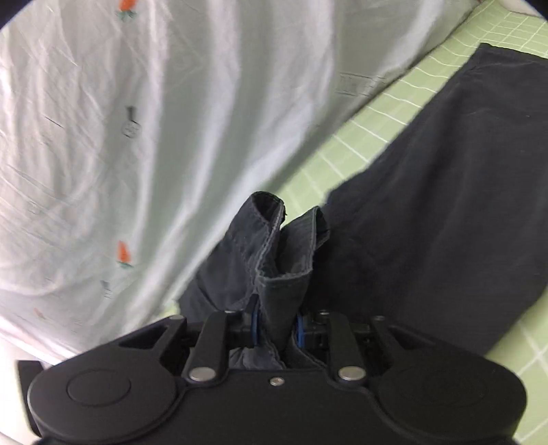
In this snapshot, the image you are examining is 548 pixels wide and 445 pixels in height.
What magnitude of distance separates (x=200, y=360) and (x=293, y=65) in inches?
15.03

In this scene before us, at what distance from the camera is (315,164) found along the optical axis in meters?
0.41

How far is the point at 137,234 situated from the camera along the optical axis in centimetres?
44.2

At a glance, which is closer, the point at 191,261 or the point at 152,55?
the point at 152,55

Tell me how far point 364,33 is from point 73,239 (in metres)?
0.65

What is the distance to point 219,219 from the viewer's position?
458 mm

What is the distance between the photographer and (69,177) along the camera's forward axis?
329 millimetres

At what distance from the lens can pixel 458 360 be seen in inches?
2.02

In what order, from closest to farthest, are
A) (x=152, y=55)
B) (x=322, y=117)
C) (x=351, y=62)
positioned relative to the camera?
1. (x=152, y=55)
2. (x=351, y=62)
3. (x=322, y=117)

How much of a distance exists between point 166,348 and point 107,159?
1.324 ft

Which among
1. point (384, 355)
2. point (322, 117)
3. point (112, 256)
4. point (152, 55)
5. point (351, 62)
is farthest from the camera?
point (112, 256)

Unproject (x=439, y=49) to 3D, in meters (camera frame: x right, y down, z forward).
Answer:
(0.274, -0.321, 0.281)

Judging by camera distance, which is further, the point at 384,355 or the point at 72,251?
the point at 72,251

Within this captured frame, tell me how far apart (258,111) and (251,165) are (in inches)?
3.60

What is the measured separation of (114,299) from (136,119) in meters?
0.44

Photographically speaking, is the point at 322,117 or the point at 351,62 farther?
the point at 322,117

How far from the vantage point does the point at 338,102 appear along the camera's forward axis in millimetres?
351

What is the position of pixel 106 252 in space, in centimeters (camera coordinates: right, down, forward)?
(-36.6, 3.3, 44.7)

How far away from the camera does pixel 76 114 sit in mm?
271

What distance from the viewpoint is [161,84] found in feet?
0.96

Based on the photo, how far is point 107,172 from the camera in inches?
13.83

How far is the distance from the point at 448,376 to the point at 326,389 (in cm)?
3.2

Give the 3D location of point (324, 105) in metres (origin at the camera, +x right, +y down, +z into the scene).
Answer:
(0.070, -0.205, 0.355)
